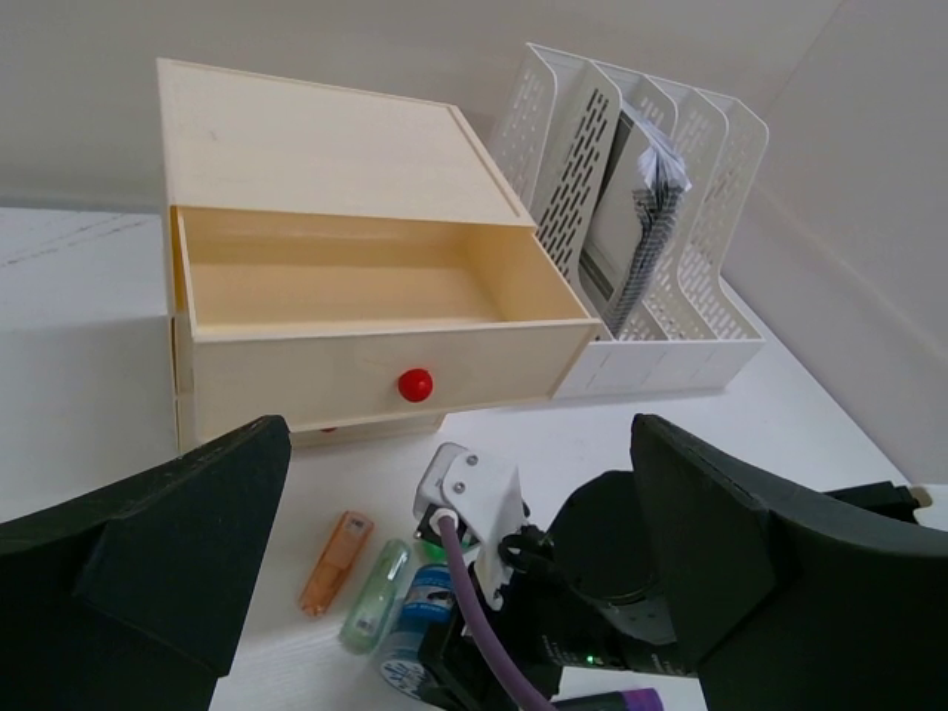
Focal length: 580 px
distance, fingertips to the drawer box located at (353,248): 29.4 cm.
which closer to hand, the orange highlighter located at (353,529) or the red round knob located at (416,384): The red round knob.
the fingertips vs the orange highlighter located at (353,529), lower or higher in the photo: Higher.
